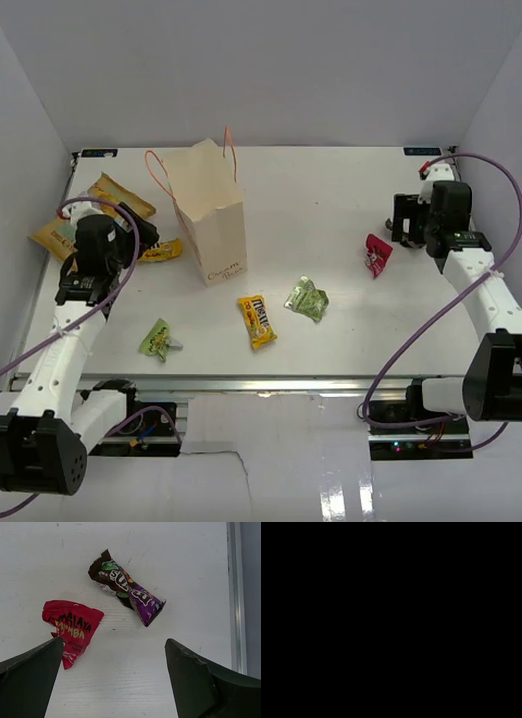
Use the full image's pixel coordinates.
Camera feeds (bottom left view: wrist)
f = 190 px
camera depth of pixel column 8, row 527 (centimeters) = 28.1
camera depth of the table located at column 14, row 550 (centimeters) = 28.1
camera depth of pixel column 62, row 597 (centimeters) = 28.7
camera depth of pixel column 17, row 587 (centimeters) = 27.9
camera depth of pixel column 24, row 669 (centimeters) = 9.0
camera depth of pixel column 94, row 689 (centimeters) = 28.8
